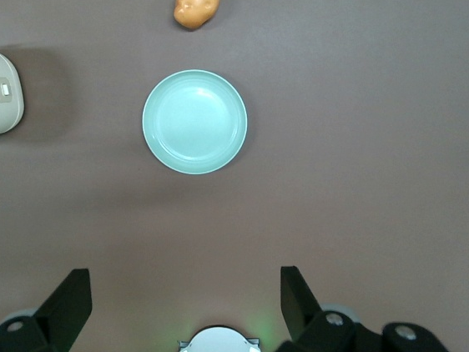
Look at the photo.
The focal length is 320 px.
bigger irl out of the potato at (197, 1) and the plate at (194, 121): the plate
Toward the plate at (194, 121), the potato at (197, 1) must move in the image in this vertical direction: down.
